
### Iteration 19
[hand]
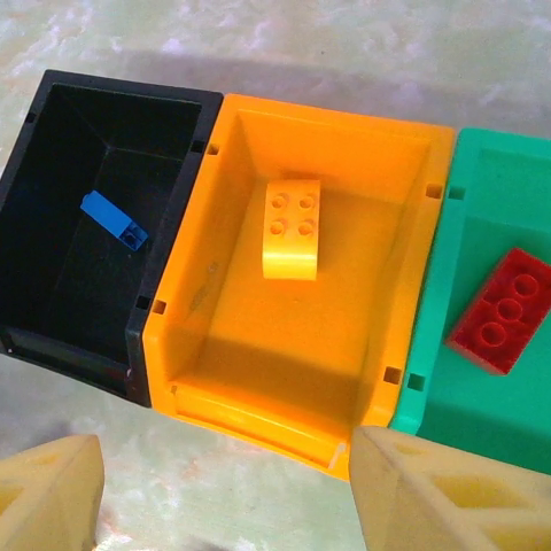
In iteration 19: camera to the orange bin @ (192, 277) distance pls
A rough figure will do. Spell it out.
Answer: Twenty-four centimetres.

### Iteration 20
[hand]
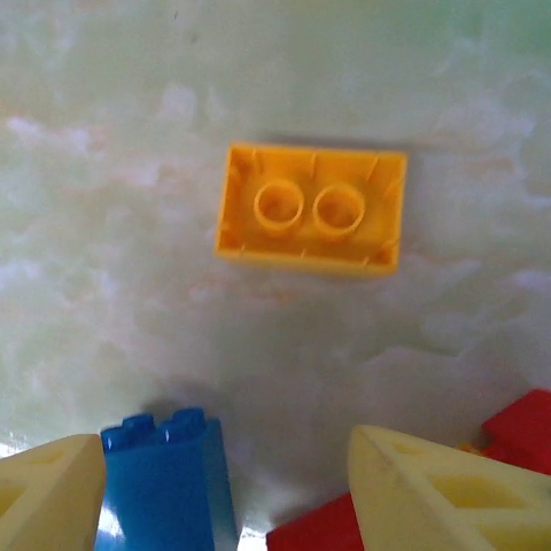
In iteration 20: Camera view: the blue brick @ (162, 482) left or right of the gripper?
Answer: Left.

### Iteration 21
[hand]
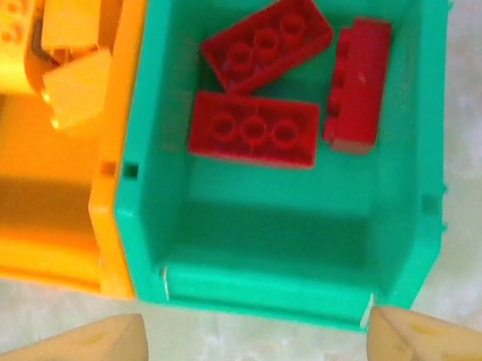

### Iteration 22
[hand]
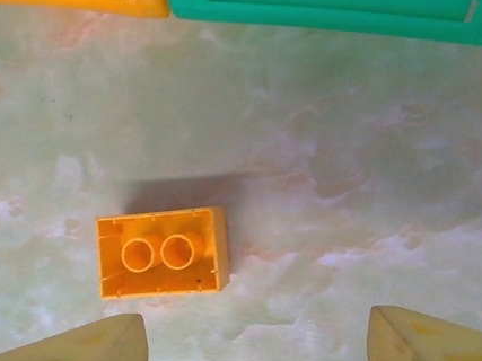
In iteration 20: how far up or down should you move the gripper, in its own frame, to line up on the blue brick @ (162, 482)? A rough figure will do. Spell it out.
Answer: Down by two centimetres.
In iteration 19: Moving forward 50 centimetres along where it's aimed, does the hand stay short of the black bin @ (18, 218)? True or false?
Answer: False.

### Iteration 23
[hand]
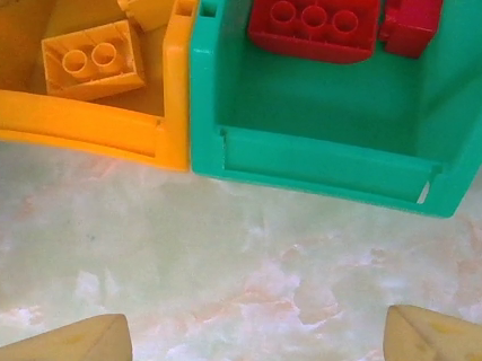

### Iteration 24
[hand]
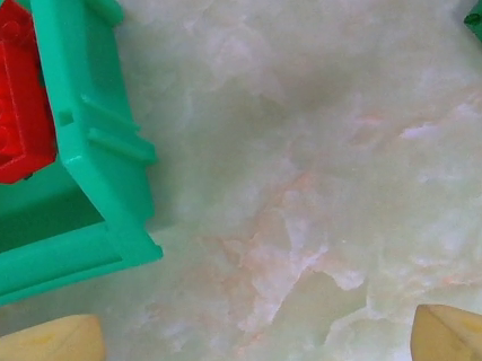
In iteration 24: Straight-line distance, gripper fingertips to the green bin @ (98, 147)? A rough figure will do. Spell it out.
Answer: Eleven centimetres.
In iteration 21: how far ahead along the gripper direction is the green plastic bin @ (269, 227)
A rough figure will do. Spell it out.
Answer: Thirteen centimetres.
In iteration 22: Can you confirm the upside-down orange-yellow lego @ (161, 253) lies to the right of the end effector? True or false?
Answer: False.
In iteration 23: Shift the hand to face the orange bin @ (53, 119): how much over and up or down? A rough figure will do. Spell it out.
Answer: Left by nine centimetres and up by zero centimetres.
